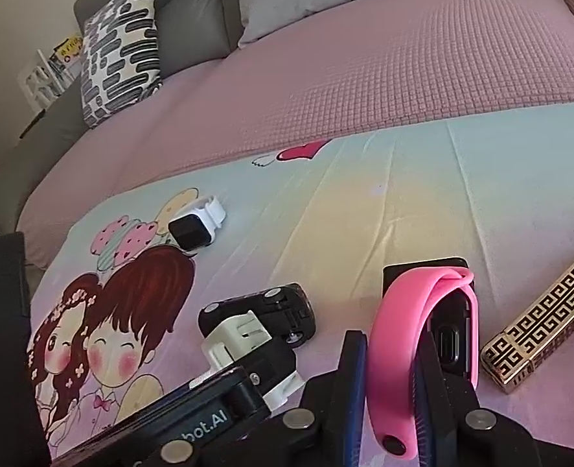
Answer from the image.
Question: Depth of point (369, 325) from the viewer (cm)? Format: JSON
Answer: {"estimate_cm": 20.7}

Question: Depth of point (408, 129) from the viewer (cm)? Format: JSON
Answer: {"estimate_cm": 30.7}

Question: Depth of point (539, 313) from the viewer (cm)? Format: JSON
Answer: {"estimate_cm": 14.5}

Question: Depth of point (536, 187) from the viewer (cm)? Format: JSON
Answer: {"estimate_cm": 20.1}

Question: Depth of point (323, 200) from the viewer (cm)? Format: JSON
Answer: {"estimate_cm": 29.4}

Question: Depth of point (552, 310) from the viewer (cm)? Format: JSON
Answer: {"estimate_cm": 14.2}

